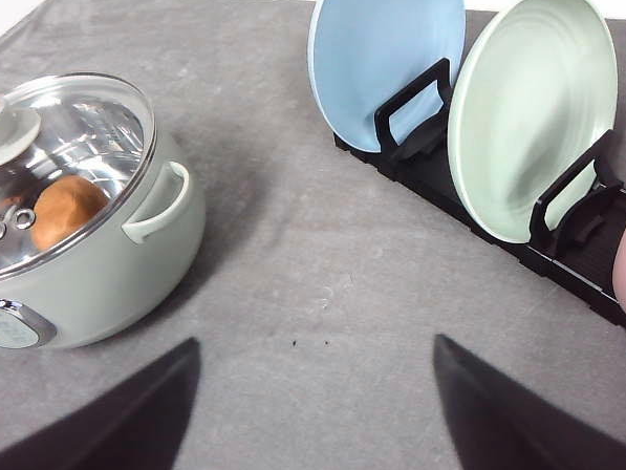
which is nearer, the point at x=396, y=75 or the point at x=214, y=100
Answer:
point at x=396, y=75
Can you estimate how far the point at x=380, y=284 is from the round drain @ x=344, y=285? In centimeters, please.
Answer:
no round drain visible
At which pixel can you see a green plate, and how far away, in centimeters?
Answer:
x=531, y=112, 41.1 centimetres
